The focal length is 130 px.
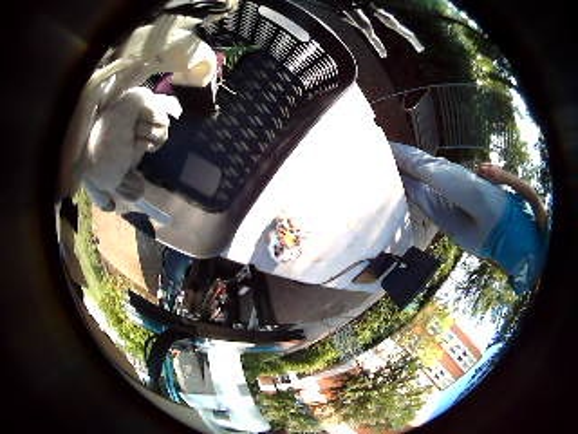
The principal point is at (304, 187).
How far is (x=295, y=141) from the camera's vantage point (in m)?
0.149

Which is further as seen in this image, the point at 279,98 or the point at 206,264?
the point at 206,264

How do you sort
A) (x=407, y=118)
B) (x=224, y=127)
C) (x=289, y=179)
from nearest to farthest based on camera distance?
(x=224, y=127) → (x=289, y=179) → (x=407, y=118)

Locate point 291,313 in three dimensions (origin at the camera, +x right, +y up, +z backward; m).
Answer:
(-0.136, -1.624, -1.589)

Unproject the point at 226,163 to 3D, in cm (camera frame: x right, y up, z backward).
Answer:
(-14.6, 7.1, -24.1)

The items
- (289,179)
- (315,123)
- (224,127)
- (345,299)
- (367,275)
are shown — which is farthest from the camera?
(345,299)

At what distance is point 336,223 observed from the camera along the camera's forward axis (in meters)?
0.427

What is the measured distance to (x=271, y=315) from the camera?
352 millimetres

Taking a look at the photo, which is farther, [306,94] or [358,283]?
[358,283]

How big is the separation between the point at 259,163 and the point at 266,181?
10.2 cm

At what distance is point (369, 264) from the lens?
66.1cm

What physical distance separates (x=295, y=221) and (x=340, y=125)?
0.839 feet

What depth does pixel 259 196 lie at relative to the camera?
0.496ft

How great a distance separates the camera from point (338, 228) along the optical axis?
0.441m

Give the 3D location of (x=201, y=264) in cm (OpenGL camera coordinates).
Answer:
(-30.0, -19.4, -32.6)

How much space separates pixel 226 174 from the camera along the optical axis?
0.817 feet

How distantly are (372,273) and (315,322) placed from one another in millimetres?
2408

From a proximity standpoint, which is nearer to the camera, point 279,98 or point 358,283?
point 279,98

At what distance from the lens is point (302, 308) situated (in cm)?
160.5

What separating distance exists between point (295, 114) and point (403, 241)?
991mm

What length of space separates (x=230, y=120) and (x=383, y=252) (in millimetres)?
831

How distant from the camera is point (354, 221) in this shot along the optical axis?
45.8cm

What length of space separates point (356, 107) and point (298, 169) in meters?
0.233
